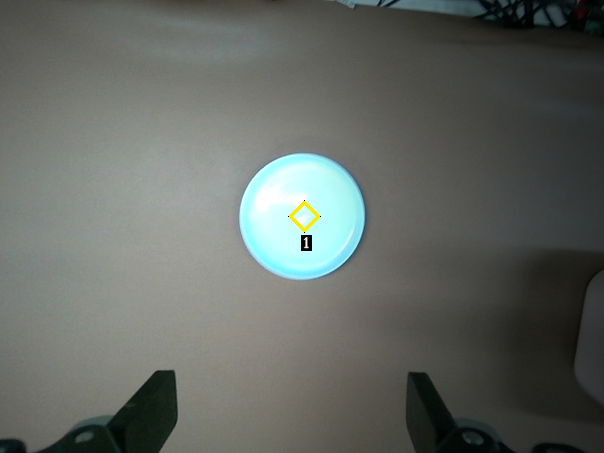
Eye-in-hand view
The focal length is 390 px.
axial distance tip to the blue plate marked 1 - 17 inches
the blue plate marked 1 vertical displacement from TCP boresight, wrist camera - 3 inches up
